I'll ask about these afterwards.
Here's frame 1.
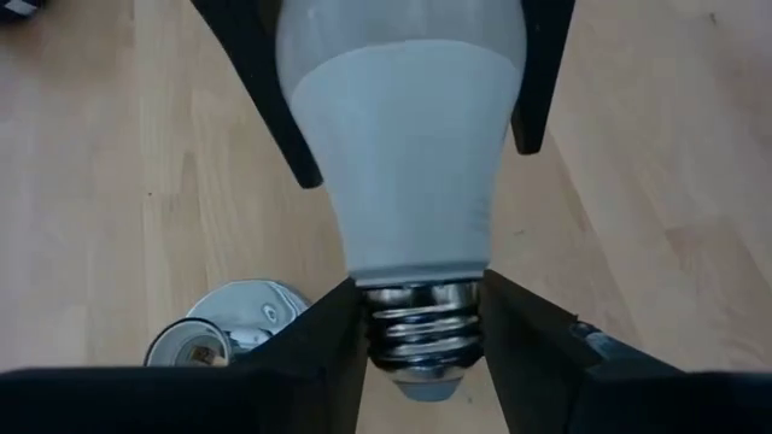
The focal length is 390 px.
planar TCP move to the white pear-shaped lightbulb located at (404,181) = left 0.3 inches; up 1.4 inches
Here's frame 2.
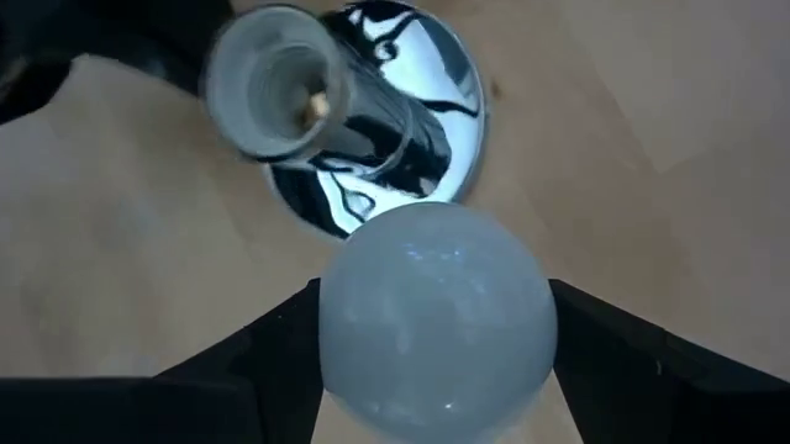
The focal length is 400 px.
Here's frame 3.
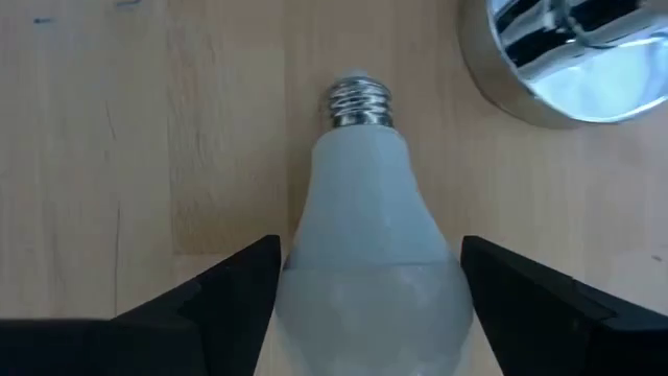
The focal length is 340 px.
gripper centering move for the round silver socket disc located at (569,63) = right 2.9 inches; up 2.2 inches
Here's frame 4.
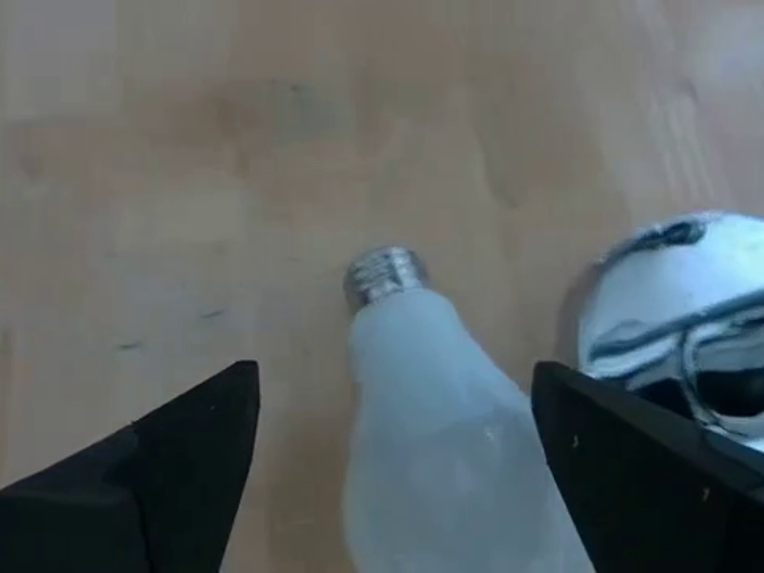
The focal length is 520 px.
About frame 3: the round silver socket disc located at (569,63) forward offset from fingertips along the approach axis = 1.4 inches
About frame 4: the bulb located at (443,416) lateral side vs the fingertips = right
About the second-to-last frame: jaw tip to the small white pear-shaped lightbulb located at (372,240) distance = 0.9 inches
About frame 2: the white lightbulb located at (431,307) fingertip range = 1.1 inches
